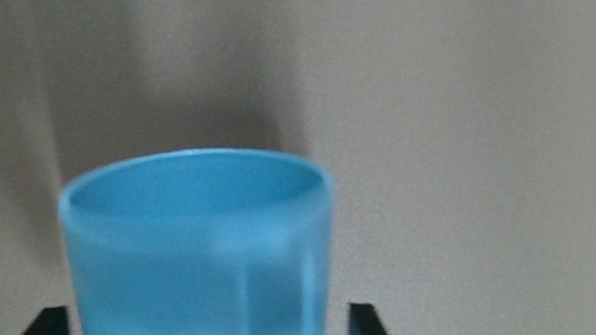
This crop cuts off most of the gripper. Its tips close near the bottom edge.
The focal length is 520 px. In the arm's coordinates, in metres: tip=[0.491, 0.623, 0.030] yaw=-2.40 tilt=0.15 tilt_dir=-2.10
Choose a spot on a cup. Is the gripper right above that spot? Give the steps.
Cup: at (198, 279)
Spot straight below the gripper: (210, 320)
Offset right in the image ≈ -0.006 m
Offset up in the image ≈ 0.029 m
Image right, in the arm's axes = (cos(yaw), sin(yaw)) = (cos(-2.40), sin(-2.40)) = (-0.737, -0.675)
Image up, in the arm's axes = (-sin(yaw), cos(yaw)) = (0.675, -0.737)
Move = offset right * image right + offset up * image up = -0.006 * (-0.737, -0.675) + 0.029 * (0.675, -0.737) = (0.024, -0.017) m
Target = tip + move = (0.491, 0.623) + (0.024, -0.017) = (0.515, 0.606) m
Length of the move = sqrt(0.024^2 + (-0.017)^2) = 0.029 m
Lined up (within 0.02 m)? 0.029 >= 0.02, so no
